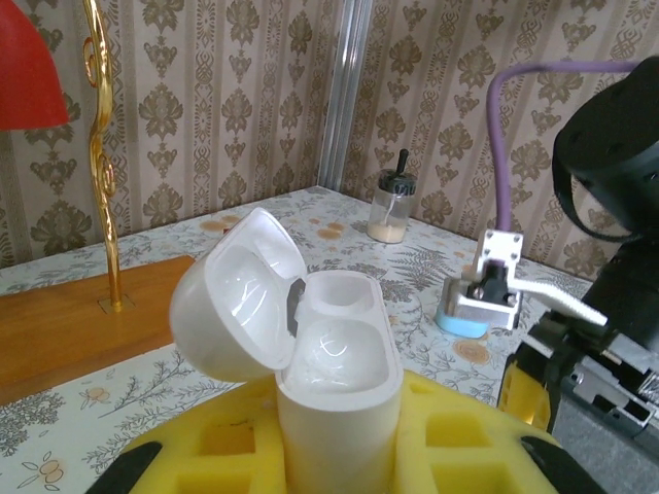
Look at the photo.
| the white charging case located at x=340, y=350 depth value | 71 mm |
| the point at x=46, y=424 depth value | 274 mm |
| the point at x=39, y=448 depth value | 259 mm |
